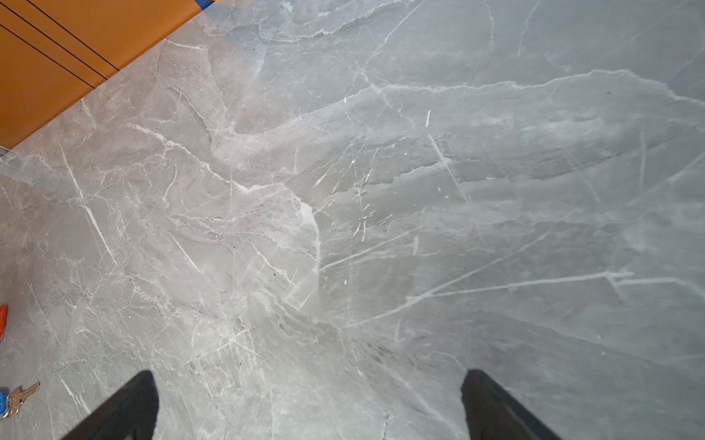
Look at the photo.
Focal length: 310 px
Q1. Quick one: point 5,52 or point 122,304, which is farther out from the camera? Tell me briefly.
A1. I think point 5,52.

Q2. How far off is point 319,5 from point 525,40? (in cm) Tell me briefly.
A2. Straight line: 19.3 cm.

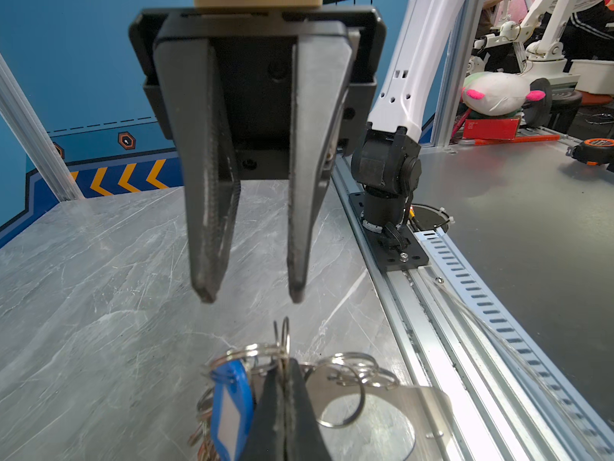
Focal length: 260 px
Q3. Quick one: point 504,264 or point 297,390, which is farther out from the camera? Tell me briefly.
A3. I think point 504,264.

Q4. How far off is point 297,390 from point 510,128? (in cm) Tell me briefly.
A4. Straight line: 78.2 cm.

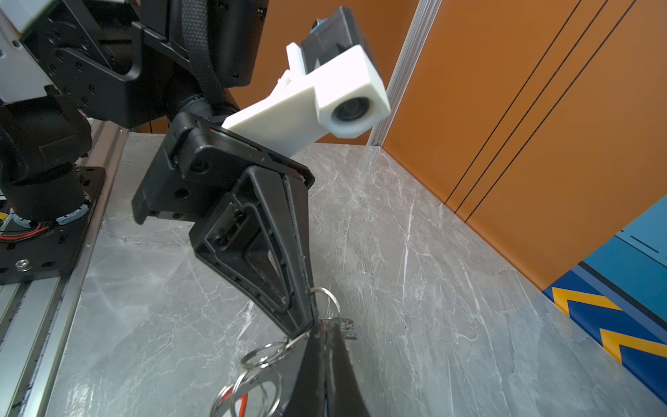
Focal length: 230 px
Q5. Quick one: point 57,292 or point 516,81, which is farther out from the camera? Tell me briefly.
A5. I think point 516,81.

Q6. How far off is point 516,81 from point 491,126? (in cm) Tell me briefly.
A6. Straight line: 9.4 cm.

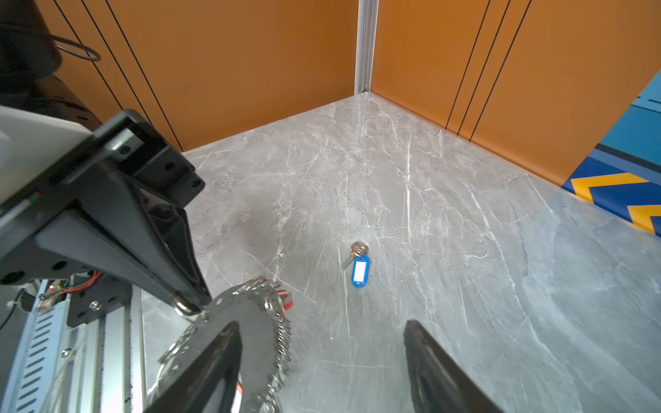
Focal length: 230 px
Q7. Quick one: point 184,361 or point 595,177, which is farther out from the camera? Tell me briefly.
A7. I think point 595,177.

Q8. How far off is point 433,347 from point 48,306? (in cm) Tell me briefly.
A8. Straight line: 49.1 cm.

